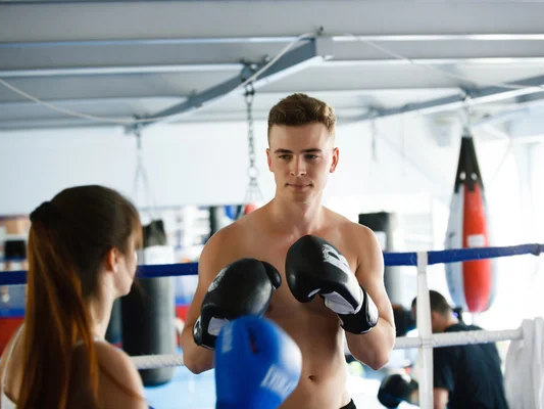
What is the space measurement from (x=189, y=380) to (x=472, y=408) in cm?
443

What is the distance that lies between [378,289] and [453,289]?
140 inches

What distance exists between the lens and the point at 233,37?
284cm

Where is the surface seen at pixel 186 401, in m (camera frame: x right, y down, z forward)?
(-0.76, 1.74, 5.58)

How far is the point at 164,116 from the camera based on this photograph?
5.01 meters

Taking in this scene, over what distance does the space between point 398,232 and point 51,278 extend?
26.6 feet

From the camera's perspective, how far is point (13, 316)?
756cm

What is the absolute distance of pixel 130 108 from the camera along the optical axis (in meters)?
5.74

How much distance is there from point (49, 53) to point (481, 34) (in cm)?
222

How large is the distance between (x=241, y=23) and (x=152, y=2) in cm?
40

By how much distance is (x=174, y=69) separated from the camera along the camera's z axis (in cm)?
351

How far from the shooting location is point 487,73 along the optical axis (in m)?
4.90

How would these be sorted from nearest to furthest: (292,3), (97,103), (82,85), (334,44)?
(292,3) → (334,44) → (82,85) → (97,103)

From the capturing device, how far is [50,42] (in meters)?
2.75

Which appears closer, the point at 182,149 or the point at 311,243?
the point at 311,243

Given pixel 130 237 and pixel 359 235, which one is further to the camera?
pixel 359 235

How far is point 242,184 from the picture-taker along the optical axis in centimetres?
801

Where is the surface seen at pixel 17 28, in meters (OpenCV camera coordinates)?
(-1.11, -0.77, 2.76)

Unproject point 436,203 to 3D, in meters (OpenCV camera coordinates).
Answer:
(2.22, -0.01, 8.46)

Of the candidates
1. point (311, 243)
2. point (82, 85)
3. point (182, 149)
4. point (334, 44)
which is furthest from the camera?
point (182, 149)

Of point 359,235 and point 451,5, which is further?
point 451,5

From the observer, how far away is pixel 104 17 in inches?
109

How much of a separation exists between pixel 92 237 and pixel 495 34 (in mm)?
2632
